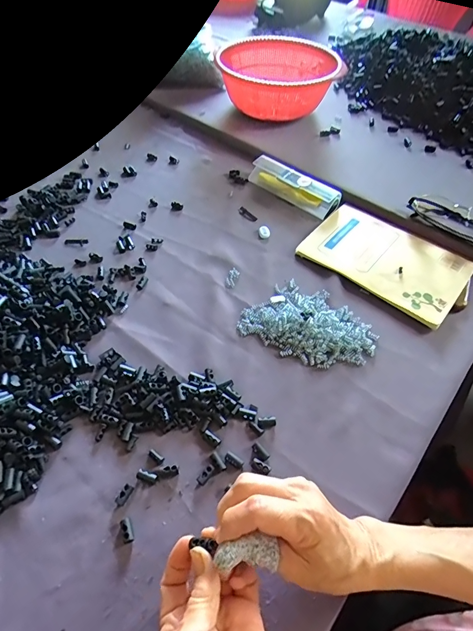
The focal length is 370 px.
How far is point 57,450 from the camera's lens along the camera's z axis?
1.186ft

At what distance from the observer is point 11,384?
1.234 feet

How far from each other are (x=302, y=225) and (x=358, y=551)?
43.5cm

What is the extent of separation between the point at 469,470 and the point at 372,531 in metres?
0.694

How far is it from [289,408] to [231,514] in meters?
0.160

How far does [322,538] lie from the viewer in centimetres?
24.3

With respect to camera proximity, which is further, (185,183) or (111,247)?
(185,183)

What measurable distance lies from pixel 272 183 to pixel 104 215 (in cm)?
27.6

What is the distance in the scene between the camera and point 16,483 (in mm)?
337

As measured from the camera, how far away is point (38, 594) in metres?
0.296

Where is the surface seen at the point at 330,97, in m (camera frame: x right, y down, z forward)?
(0.204, -0.470, 0.806)

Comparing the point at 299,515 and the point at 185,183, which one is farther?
the point at 185,183

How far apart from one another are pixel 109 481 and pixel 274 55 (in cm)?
88.4

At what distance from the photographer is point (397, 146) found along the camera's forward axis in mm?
709

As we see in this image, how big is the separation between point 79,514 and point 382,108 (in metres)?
0.875

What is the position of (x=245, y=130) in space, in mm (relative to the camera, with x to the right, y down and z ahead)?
(18, -370, 746)

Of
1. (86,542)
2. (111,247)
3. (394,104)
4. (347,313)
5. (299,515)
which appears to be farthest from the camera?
(394,104)

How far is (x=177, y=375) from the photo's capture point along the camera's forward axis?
41.1 cm

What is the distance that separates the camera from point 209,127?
0.731m

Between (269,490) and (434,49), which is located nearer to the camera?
(269,490)

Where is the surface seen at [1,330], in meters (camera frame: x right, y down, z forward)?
(-0.246, 0.016, 0.391)

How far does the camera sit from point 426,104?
0.724 m

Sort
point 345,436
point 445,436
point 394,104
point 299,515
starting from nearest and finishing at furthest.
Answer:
point 299,515, point 345,436, point 394,104, point 445,436
